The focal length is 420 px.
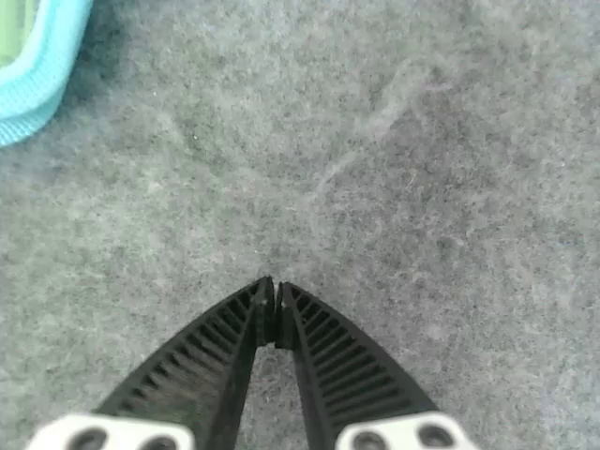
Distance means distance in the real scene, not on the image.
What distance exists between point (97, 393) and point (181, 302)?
1.53 inches

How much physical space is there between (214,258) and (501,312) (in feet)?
0.35

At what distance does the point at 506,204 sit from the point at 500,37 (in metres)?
0.07

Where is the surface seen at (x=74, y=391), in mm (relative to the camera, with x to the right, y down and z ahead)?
(-72, 55, 139)

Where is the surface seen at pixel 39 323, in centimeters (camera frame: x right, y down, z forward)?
(-8.3, 3.4, 14.0)

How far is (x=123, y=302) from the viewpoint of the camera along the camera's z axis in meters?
0.14

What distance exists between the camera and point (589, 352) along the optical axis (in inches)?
6.36

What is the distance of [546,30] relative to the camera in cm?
16.9

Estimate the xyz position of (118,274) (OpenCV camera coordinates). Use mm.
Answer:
(-59, 18, 143)

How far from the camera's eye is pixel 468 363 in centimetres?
15.6

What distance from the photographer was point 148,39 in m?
0.15

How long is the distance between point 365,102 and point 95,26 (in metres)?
0.10

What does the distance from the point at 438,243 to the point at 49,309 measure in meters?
0.14

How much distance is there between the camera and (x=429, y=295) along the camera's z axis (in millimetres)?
156

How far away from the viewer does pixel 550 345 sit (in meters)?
0.16

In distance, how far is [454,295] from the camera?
0.514ft

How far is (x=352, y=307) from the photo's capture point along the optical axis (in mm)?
152

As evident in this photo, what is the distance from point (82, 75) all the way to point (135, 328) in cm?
8.8
